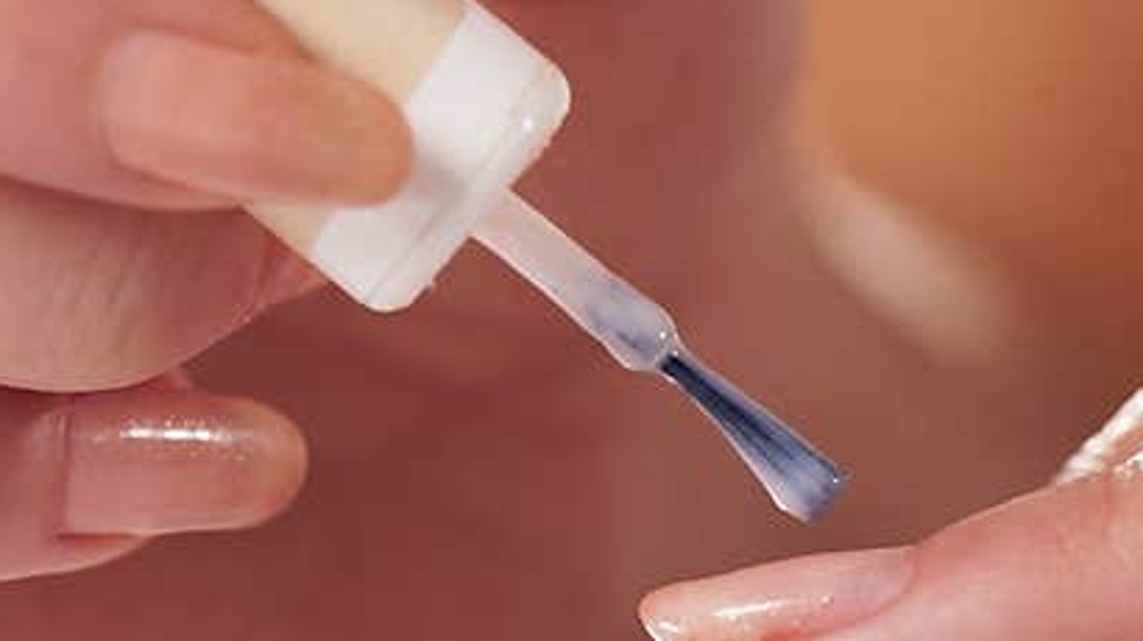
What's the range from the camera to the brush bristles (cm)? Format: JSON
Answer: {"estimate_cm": 23.7}
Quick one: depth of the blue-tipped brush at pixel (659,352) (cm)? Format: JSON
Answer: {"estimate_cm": 23.5}
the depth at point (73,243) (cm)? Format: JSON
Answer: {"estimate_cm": 23.7}
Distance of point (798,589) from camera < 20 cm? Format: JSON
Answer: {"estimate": false}
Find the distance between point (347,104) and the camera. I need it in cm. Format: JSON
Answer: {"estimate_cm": 21.7}
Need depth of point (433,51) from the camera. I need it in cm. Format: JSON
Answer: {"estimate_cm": 22.0}
